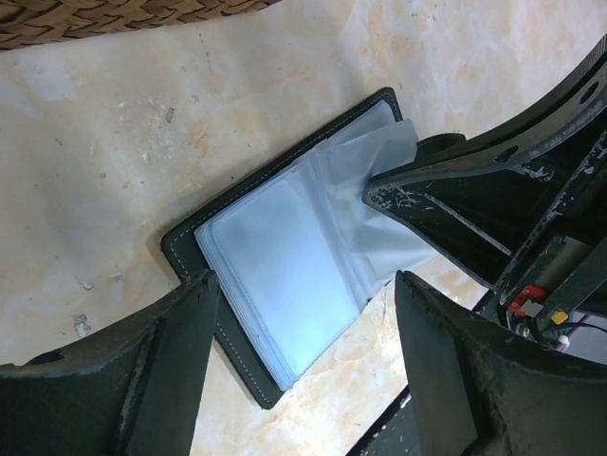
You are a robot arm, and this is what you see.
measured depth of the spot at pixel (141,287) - 6.4in.
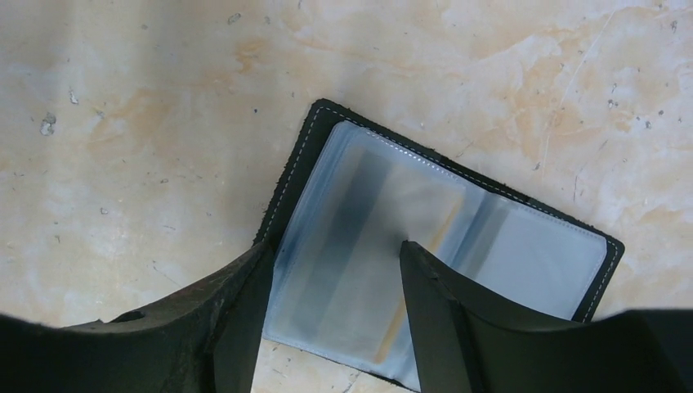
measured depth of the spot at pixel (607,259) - 6.4in.
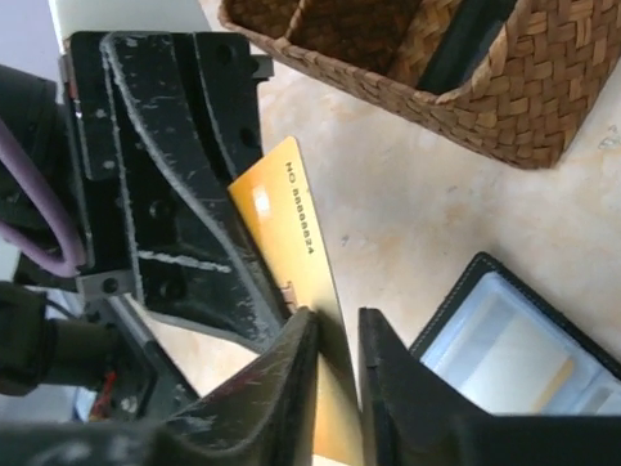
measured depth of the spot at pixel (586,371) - 8.6in.
